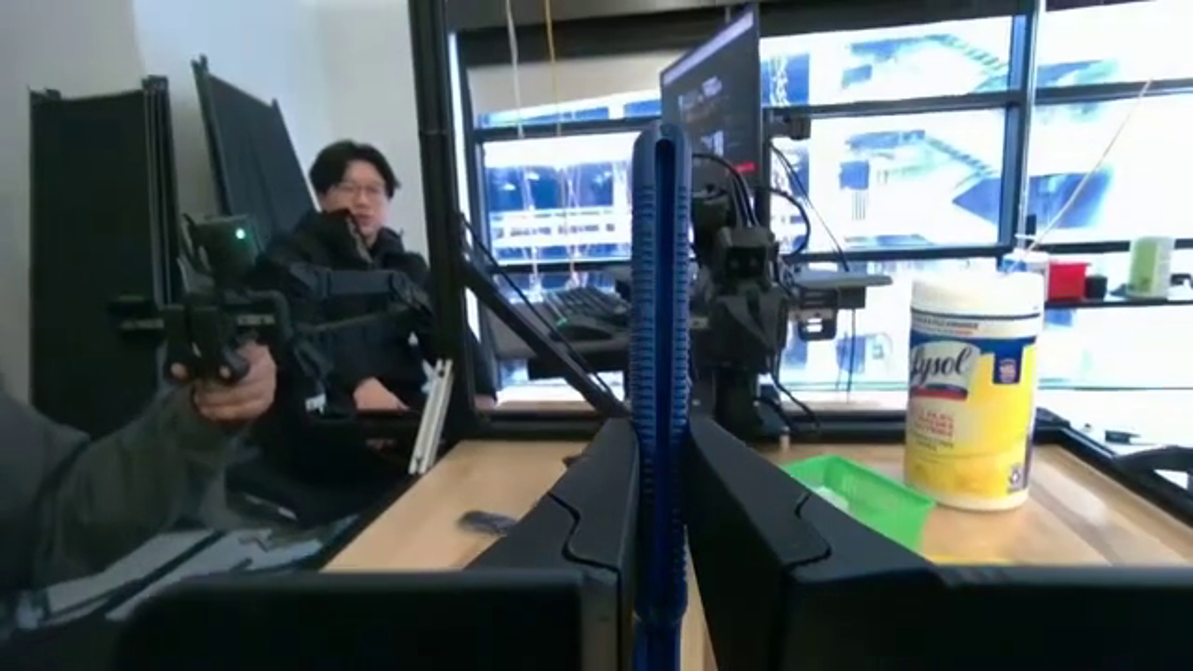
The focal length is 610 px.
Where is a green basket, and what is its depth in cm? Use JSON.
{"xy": [891, 509], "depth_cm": 47.6}
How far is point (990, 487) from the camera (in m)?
0.54
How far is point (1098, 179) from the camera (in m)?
3.16
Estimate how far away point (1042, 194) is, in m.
3.22
